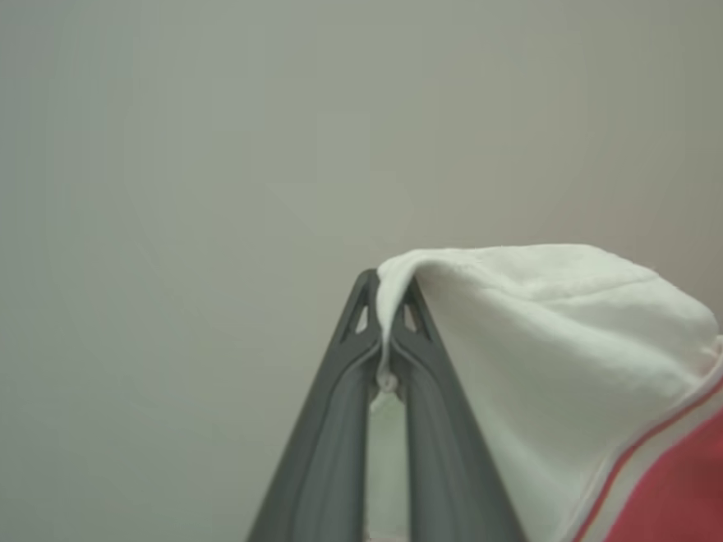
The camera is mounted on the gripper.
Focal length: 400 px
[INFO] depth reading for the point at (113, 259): 33.8 centimeters
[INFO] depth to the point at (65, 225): 33.3 centimeters
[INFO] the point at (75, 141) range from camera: 32.0 centimeters
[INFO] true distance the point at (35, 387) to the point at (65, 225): 13.7 centimeters
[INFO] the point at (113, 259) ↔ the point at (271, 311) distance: 14.1 centimeters
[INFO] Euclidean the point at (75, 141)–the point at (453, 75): 31.0 centimeters
